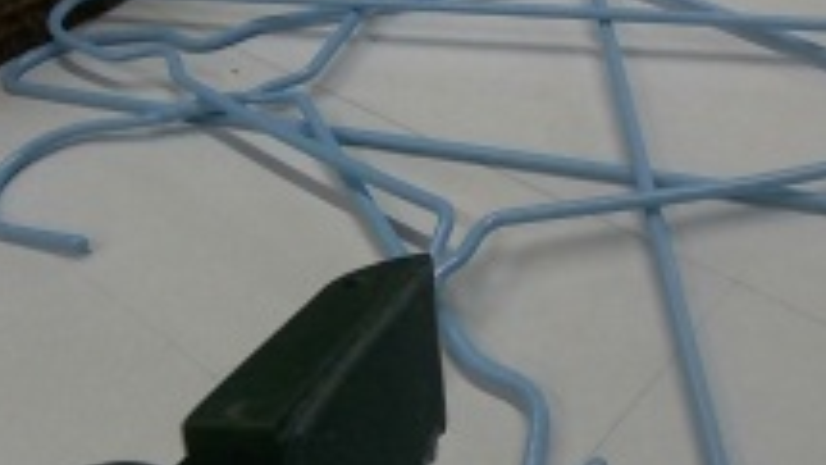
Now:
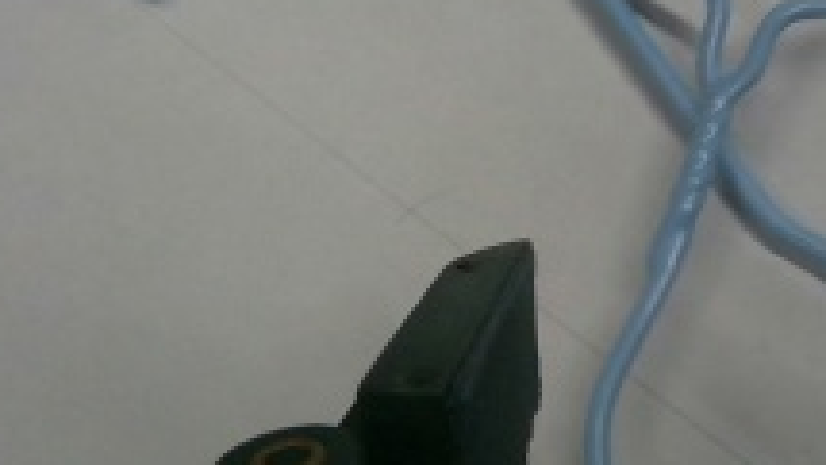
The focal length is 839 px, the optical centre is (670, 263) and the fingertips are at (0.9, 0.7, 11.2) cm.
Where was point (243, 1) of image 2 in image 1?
[138, 254]
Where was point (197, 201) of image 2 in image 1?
[62, 381]
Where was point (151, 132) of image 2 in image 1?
[45, 339]
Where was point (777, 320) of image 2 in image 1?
[473, 437]
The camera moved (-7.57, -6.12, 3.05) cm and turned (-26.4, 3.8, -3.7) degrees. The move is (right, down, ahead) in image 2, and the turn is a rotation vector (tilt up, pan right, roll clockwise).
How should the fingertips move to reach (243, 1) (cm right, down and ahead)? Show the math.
In image 1: (138, 254)
Lens distortion: small
With the camera's turn undone = (138, 254) rotated by (26.4, -3.8, 3.7) degrees = (-10, -223)
Parallax in x = -10 − 243 = -253 px
Pixels from centre = -10 − 670 = -680 px
Depth = (focal length × move right − pixels from centre × move ahead) / parallax = (839 × (-7.57) − (-680) × 3.05) / (-253) = (-6351.23 − (-2074)) / (-253) = -4277.23 / (-253) = 16.9 cm
Right of the camera = (x − centre x) × depth / focal length = (243 − 670) × 16.9 / 839 = -8.6 cm
Down from the camera = (y − centre y) × depth / focal length = (1 − 263) × 16.9 / 839 = -5.3 cm
Offset = (right, down, depth) − fingertips = (-8.6, -5.3, 16.9) − (0.9, 0.7, 11.2) = (-9.5, -6.0, 5.7) cm
Is that point where the fingertips would close? no
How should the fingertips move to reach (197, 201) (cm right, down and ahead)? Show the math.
In image 1: (62, 381)
Lens distortion: small
With the camera's turn undone = (62, 381) rotated by (26.4, -3.8, 3.7) degrees = (-60, -68)
Parallax in y = -68 − 201 = -269 px
Pixels from centre = -68 − 263 = -331 px
Depth = (focal length × move down − pixels from centre × move ahead) / parallax = (839 × (-6.12) − (-331) × 3.05) / (-269) = (-5134.68 − (-1009.55)) / (-269) = -4125.13 / (-269) = 15.3 cm
Right of the camera = (x − centre x) × depth / focal length = (197 − 670) × 15.3 / 839 = -8.6 cm
Down from the camera = (y − centre y) × depth / focal length = (201 − 263) × 15.3 / 839 = -1.1 cm
Offset = (right, down, depth) − fingertips = (-8.6, -1.1, 15.3) − (0.9, 0.7, 11.2) = (-9.5, -1.8, 4.1) cm
Is that point where the fingertips would close? no
